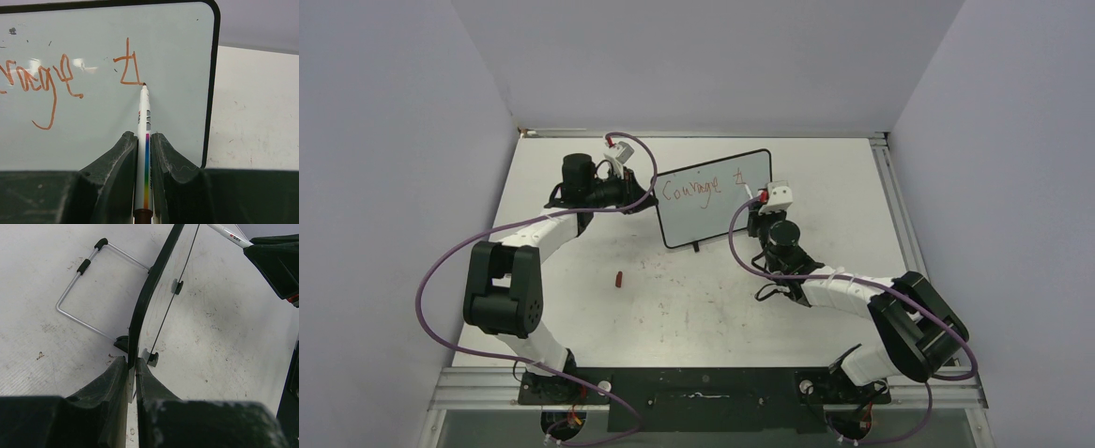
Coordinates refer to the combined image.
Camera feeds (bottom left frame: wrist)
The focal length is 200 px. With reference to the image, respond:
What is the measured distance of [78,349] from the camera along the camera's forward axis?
27.2cm

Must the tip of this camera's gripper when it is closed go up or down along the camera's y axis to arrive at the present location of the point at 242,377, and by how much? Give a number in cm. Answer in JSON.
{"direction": "down", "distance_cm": 6.9}

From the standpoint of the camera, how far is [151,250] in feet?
1.325

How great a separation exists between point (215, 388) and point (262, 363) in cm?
17.6

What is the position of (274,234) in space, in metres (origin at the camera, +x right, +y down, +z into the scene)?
(0.389, -0.315, 0.650)

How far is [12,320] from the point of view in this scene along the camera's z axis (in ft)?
0.788

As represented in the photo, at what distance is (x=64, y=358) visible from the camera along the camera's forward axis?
259 millimetres

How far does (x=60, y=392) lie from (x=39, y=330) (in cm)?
8.5

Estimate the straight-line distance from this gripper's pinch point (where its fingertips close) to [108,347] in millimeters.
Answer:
155

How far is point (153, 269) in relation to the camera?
0.105 m

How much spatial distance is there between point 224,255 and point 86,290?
0.405 meters

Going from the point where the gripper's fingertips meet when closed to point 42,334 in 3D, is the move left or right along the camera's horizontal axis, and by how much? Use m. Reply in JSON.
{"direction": "left", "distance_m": 0.125}

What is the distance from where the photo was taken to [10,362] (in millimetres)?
226

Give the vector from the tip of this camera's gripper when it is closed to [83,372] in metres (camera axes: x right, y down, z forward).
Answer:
(-0.075, 0.030, 0.118)

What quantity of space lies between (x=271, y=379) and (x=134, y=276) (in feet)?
1.297

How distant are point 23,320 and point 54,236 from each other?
0.480ft

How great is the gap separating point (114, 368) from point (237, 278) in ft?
1.700

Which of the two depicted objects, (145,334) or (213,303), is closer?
(145,334)

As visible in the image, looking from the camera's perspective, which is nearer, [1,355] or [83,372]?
[1,355]

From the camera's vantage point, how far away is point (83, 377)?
26.5 centimetres

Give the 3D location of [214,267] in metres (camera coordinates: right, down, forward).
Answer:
(0.157, -0.165, 0.500)

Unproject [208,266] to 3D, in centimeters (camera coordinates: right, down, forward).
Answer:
(13.9, -16.4, 48.8)

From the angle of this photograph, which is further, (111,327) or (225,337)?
(225,337)

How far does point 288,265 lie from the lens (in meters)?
0.246

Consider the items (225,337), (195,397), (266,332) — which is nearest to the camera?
(195,397)

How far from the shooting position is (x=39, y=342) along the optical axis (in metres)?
0.249

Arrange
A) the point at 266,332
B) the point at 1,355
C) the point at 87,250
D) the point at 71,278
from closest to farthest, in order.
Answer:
the point at 1,355 < the point at 71,278 < the point at 87,250 < the point at 266,332
